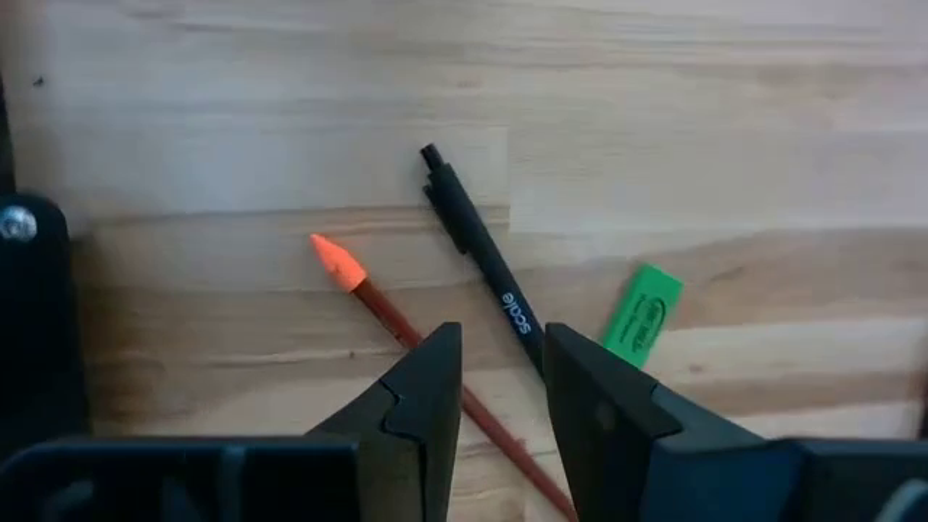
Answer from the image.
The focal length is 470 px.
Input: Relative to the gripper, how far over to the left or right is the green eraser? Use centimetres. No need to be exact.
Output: 6 right
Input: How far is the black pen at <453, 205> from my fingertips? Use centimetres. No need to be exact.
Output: 8
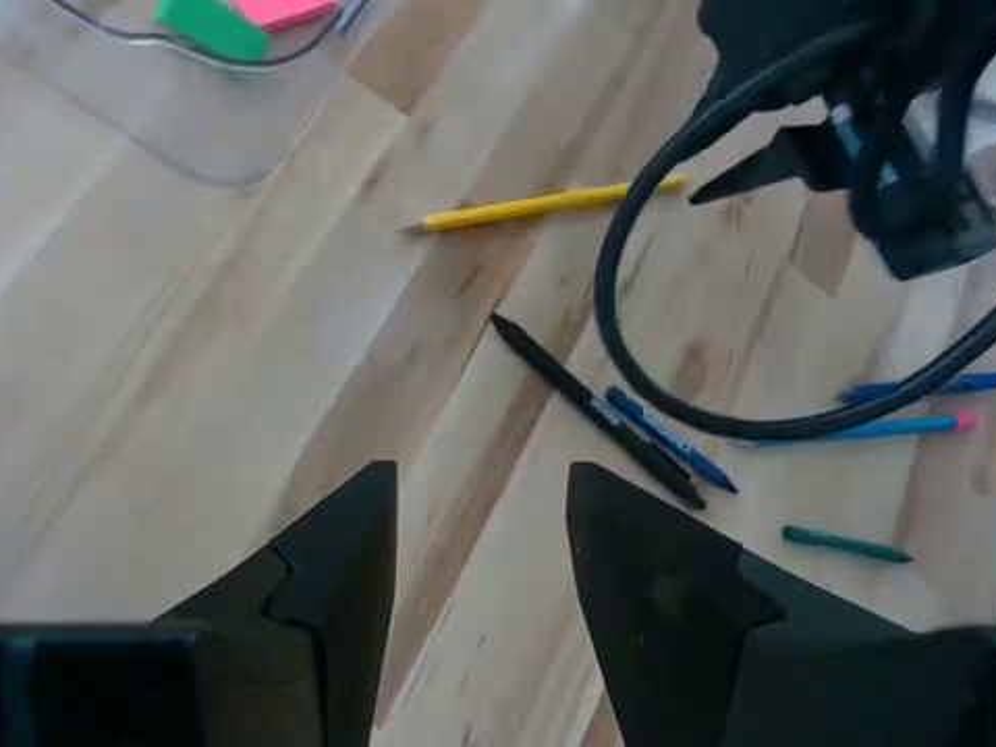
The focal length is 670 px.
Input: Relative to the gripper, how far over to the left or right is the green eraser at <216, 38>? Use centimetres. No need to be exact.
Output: 11 left
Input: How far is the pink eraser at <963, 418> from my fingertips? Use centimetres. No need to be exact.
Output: 44
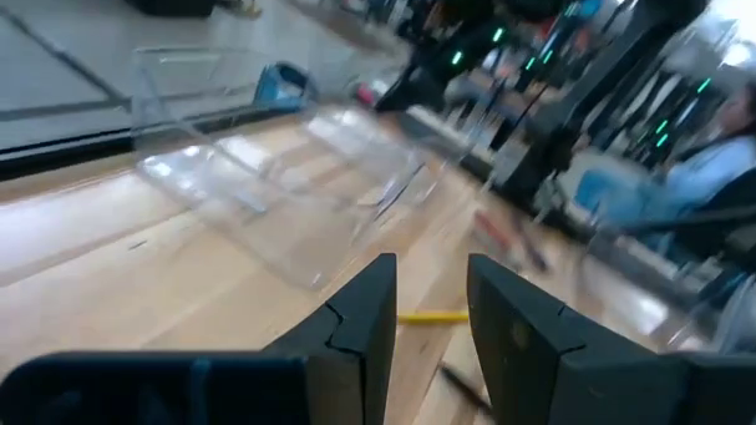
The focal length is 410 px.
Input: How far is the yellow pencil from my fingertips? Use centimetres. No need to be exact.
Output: 30
